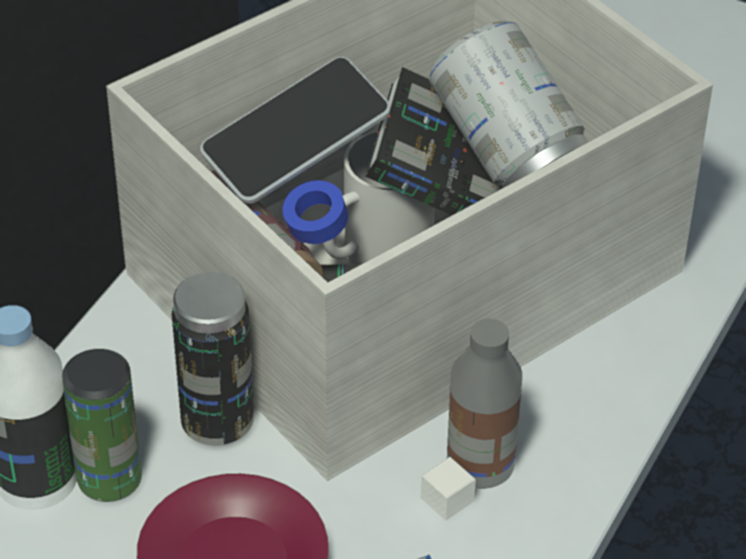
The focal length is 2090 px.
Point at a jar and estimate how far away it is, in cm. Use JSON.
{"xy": [505, 102], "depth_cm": 174.0}
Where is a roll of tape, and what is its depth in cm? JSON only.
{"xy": [310, 197], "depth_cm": 177.0}
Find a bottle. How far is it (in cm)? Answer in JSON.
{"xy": [485, 405], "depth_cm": 163.2}
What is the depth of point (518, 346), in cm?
177.7
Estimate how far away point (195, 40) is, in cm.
246.8
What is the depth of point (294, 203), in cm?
175.9
